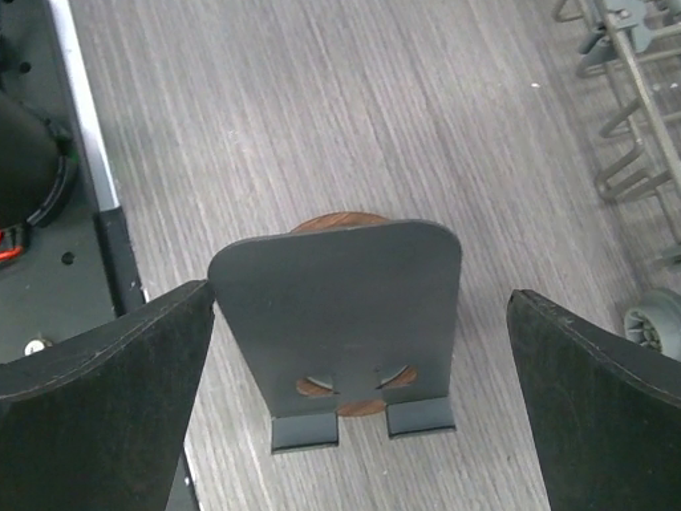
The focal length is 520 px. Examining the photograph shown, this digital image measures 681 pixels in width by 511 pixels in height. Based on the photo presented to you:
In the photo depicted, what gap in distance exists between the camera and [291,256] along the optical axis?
0.426 feet

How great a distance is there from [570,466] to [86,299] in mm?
212

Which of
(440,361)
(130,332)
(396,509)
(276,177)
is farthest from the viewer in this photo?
(276,177)

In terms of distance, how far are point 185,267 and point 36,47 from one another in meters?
0.134

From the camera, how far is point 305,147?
254mm

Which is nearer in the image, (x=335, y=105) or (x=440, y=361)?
(x=440, y=361)

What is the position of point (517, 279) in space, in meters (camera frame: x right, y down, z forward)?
(0.083, 0.011, 0.241)

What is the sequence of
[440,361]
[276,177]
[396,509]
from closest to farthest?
[440,361] → [396,509] → [276,177]

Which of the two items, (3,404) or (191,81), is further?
(191,81)

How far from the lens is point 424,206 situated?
0.247 meters

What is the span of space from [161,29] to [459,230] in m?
0.183

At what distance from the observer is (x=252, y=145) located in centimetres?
25.5

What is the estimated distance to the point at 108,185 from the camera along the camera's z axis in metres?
0.254

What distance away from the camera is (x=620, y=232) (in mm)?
242

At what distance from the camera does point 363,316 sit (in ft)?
0.487

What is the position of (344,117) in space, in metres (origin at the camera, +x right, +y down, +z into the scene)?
(0.002, -0.068, 0.256)

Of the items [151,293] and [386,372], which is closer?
[386,372]

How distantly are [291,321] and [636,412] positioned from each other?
3.66 inches

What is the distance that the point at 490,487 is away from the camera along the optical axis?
8.97 inches

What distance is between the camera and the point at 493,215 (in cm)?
24.5

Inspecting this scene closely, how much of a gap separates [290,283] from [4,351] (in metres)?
0.173

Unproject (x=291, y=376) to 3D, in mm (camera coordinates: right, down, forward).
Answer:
(-16, 39, 170)

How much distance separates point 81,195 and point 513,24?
229 millimetres
